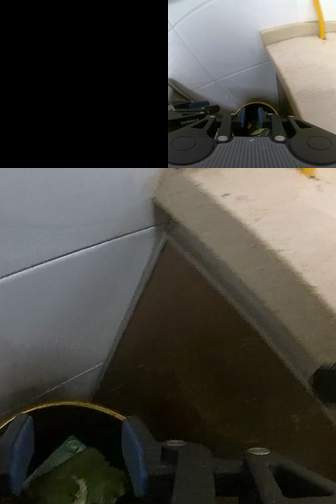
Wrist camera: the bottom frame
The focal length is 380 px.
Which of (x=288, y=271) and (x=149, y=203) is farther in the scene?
(x=149, y=203)

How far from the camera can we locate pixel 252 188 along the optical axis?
29.4 centimetres

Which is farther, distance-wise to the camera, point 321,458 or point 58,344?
point 58,344

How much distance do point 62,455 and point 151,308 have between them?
0.22 metres

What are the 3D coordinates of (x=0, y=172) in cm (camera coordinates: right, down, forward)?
(-8.9, -9.2, 18.5)

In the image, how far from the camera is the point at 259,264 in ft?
0.86

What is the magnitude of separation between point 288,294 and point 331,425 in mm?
115

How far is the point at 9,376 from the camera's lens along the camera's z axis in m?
0.36

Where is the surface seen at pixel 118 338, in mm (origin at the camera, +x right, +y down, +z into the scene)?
(-61, 3, 468)

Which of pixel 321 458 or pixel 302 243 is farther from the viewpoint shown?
pixel 321 458

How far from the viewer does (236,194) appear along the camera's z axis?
10.93 inches

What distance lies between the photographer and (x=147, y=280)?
392 mm

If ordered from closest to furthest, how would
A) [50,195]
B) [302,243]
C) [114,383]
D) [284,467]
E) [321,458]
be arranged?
1. [284,467]
2. [50,195]
3. [302,243]
4. [321,458]
5. [114,383]

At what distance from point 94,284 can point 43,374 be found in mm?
140

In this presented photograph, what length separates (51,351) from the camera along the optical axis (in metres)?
0.39

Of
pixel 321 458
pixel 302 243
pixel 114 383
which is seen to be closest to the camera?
pixel 302 243

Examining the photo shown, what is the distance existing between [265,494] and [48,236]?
9.09 inches

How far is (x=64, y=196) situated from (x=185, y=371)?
0.23 metres

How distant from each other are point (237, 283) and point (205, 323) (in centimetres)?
6.2

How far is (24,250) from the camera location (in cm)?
24.6

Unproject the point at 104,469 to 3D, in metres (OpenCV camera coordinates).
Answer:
(-0.077, 0.174, 0.475)

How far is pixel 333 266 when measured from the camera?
0.880 feet

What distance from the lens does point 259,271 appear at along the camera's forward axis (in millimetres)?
264
